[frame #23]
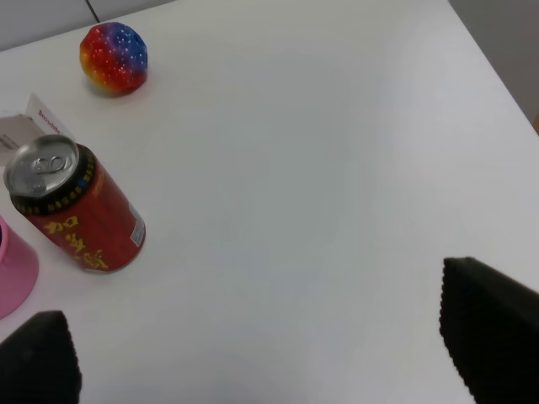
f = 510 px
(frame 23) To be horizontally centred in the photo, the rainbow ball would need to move right.
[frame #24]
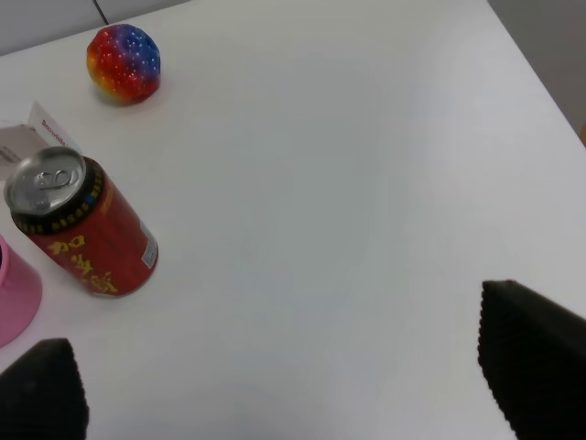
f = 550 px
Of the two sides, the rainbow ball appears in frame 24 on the left.
